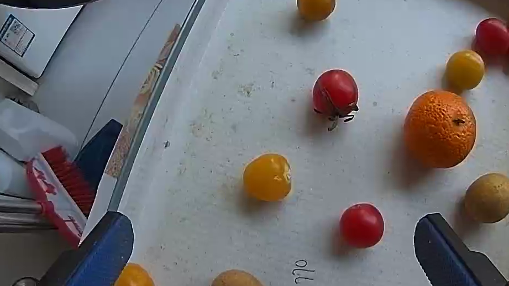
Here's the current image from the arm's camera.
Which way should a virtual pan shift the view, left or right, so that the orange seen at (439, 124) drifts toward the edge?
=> left
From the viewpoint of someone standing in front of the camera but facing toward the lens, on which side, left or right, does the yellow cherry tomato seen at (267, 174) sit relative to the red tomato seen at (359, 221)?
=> right
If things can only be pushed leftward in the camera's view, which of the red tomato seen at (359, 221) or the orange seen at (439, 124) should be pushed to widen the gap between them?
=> the red tomato
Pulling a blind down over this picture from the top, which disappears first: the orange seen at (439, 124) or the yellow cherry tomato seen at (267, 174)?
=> the orange
